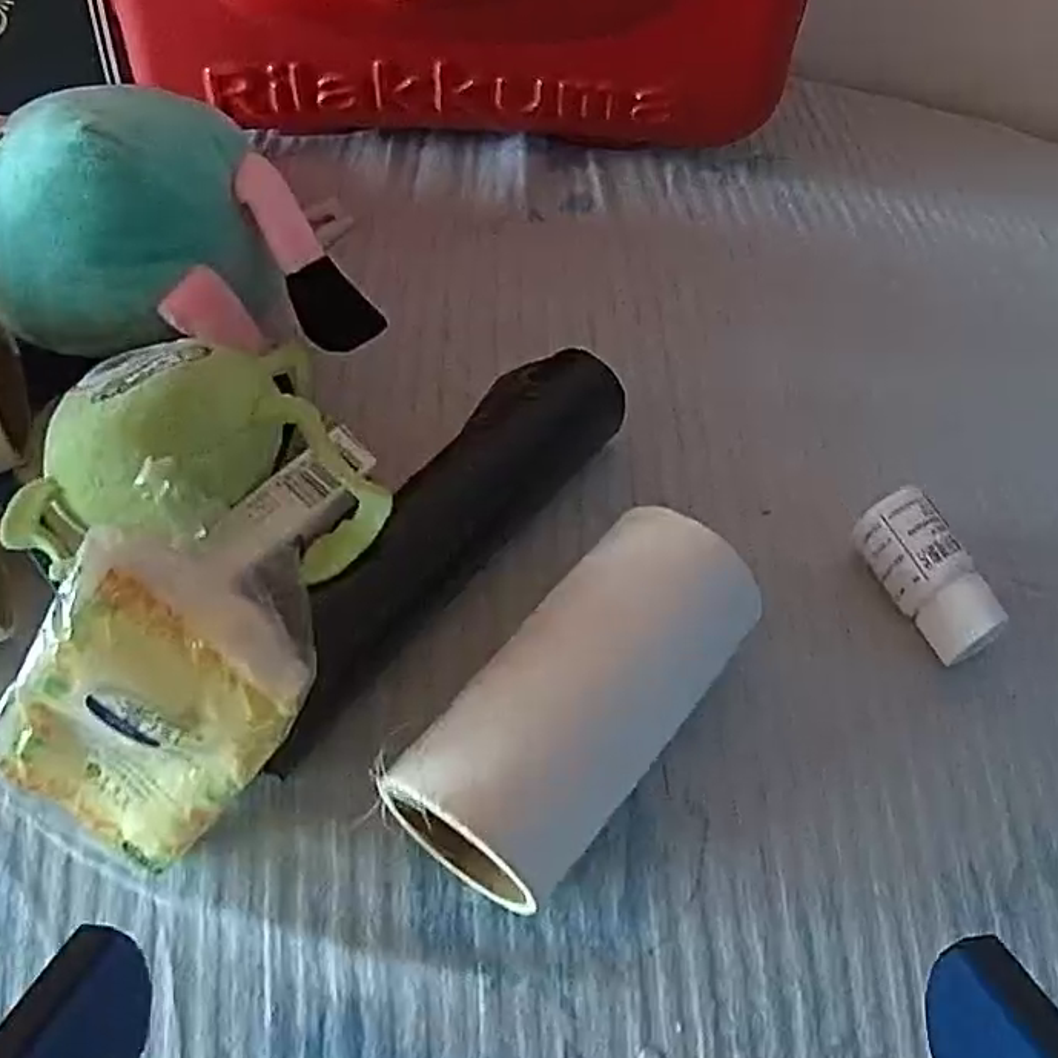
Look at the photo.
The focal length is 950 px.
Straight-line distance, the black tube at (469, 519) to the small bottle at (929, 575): 13.3 centimetres.
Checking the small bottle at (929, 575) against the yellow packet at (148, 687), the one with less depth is the yellow packet.
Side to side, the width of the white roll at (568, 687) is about 4.5 centimetres.
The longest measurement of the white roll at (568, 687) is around 10.8 centimetres.
